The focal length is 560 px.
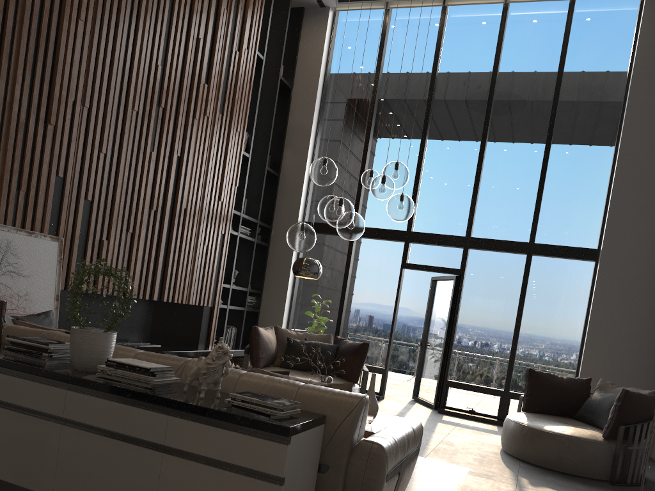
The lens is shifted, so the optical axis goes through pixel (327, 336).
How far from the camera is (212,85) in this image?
21.2 feet

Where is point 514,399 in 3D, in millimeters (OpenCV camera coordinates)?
(2585, 875, 7736)

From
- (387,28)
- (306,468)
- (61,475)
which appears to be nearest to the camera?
(306,468)

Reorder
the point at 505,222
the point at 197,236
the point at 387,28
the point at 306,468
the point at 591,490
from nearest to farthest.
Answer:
the point at 306,468, the point at 591,490, the point at 197,236, the point at 505,222, the point at 387,28

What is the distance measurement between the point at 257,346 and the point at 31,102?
10.3ft

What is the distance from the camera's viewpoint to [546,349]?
25.0 ft

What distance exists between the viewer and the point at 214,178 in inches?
270

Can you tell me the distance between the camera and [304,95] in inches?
340

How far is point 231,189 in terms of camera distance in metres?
7.25

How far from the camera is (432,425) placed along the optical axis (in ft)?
22.3

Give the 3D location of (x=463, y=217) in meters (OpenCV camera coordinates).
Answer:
(1.95, -1.71, 8.03)

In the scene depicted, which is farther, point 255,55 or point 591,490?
point 255,55

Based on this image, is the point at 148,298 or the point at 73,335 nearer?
the point at 73,335

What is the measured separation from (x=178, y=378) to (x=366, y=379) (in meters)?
3.87

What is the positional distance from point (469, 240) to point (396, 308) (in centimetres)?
140

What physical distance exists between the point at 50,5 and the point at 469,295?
5880mm

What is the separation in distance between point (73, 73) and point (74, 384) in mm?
3376

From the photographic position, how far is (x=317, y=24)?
28.1 ft

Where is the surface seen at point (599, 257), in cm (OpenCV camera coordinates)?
(352, -102, 724)

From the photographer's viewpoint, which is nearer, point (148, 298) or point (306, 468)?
point (306, 468)

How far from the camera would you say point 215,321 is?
24.3 feet

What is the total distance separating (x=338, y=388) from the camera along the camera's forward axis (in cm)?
283

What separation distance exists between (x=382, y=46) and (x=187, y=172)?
4.01 metres
